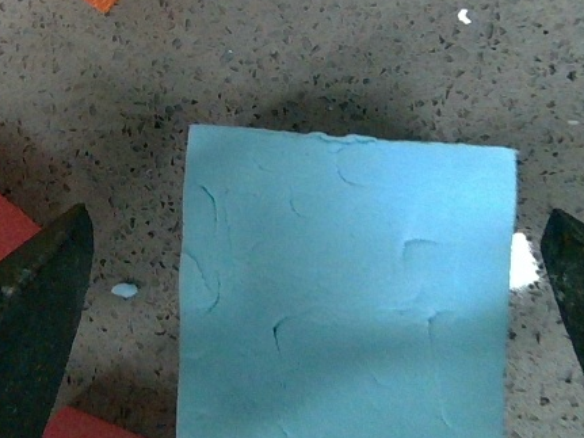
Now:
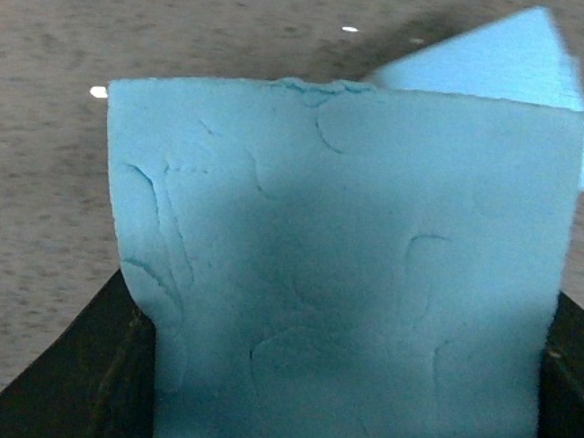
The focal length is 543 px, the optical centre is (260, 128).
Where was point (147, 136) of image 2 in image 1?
moved
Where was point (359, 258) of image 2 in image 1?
moved
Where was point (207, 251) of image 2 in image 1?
moved
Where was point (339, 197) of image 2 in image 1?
moved
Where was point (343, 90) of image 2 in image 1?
moved
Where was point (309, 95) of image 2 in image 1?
moved
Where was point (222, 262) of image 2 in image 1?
moved
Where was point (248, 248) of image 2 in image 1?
moved
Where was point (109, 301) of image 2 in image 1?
on the gripper
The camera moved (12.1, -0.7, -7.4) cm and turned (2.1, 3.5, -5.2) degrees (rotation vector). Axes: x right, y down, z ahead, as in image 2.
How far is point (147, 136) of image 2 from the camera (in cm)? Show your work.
In image 1: it moved, so can't triangulate
Estimated depth ≈ 7.0 cm
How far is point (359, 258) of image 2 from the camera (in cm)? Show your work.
In image 1: it moved, so can't triangulate
Estimated depth ≈ 6.7 cm
